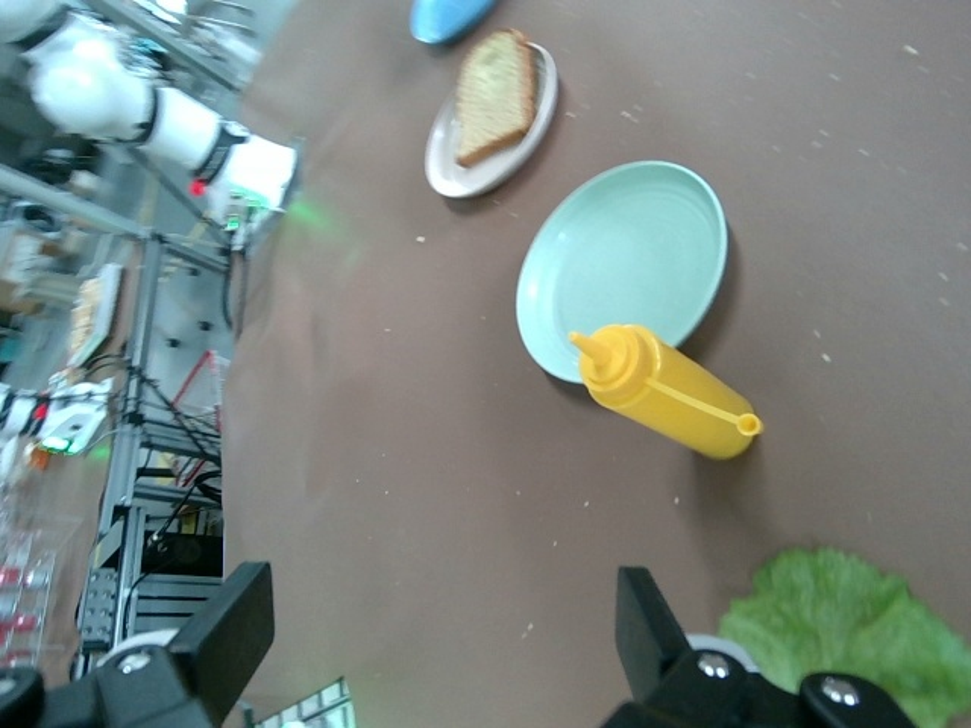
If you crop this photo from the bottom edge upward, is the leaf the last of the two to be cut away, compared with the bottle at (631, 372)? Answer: no
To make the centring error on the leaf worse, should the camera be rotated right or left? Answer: left
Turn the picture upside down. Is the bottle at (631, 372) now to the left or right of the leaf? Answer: right
